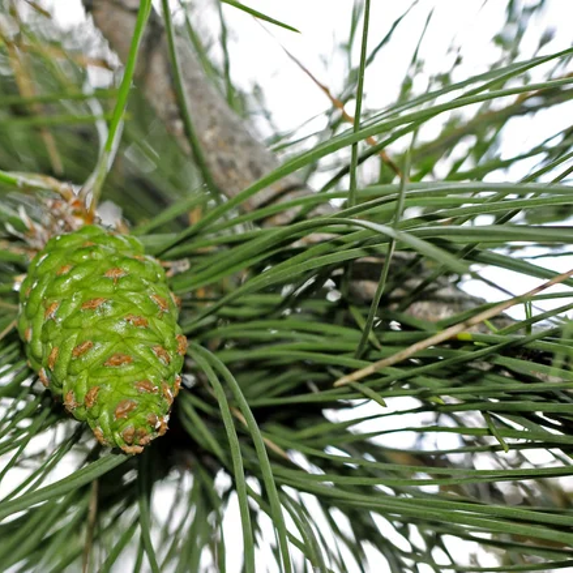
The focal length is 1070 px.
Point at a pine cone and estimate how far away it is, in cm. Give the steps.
Pixel: (105, 333)
Opposite edges: (68, 234), (141, 450)
Apparent size = √((141 - 68)² + (450 - 234)²) = 228 px
Real size ≈ 5.2 cm
Distance = focal length × real size / apparent size = 1070 × 5.2 / 228 = 24.4 cm
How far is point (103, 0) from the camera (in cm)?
34.4
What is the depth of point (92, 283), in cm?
25.0
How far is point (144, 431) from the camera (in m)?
0.232
